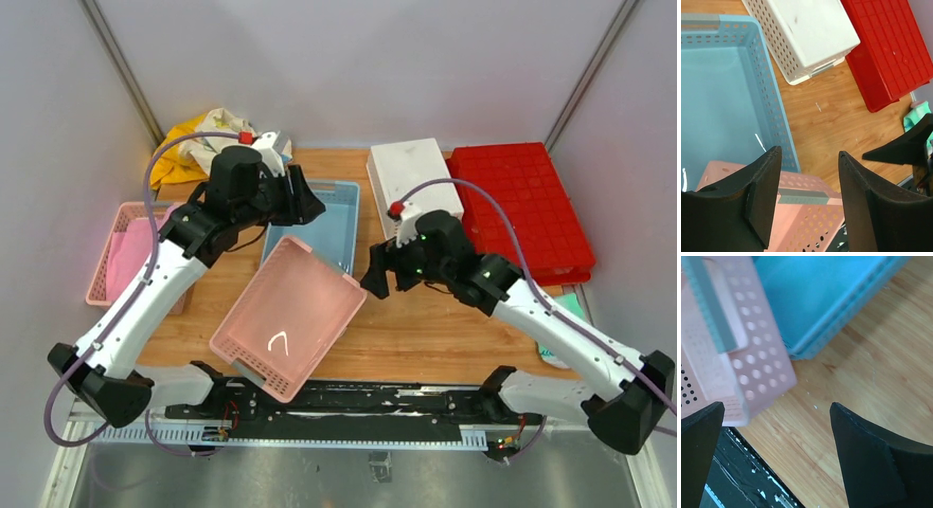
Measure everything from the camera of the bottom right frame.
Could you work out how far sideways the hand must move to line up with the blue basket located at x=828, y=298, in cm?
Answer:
About 7.9 cm to the right.
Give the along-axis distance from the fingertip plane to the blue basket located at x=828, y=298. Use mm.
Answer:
Approx. 241 mm.
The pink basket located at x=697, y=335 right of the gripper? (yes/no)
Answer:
no
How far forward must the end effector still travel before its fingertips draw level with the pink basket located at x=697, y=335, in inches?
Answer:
Roughly 8.2 in ahead of the tips.
